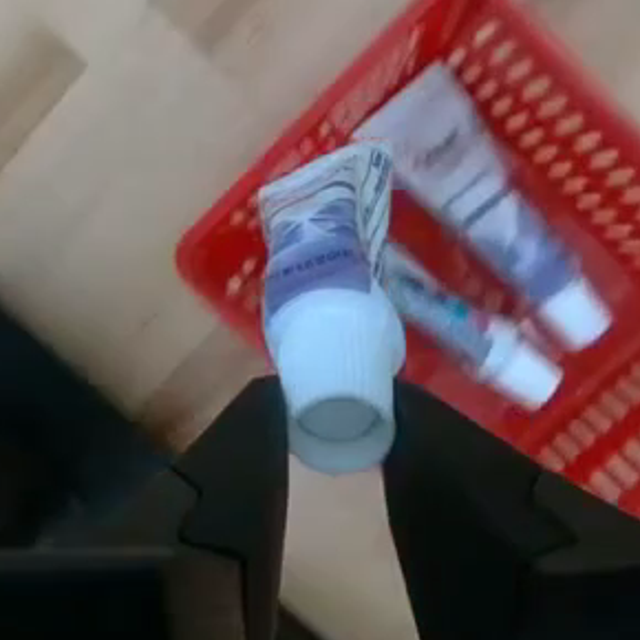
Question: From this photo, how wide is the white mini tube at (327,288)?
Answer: 2.1 cm.

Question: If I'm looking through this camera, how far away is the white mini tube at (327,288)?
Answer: 11.1 cm.

